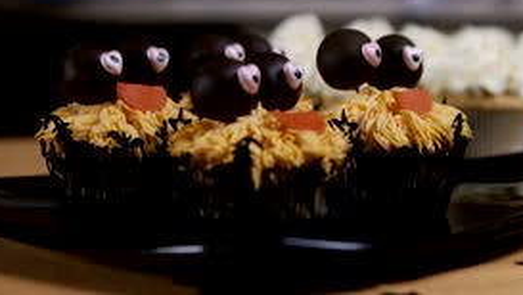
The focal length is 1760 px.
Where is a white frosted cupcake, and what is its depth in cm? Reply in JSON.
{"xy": [489, 90], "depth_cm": 104.1}
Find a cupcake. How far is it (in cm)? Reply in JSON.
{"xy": [389, 136], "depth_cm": 84.9}
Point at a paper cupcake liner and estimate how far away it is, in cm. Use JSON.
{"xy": [250, 202], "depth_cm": 78.7}
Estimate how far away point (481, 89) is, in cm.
104.2
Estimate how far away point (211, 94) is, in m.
0.800
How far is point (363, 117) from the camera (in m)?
0.856
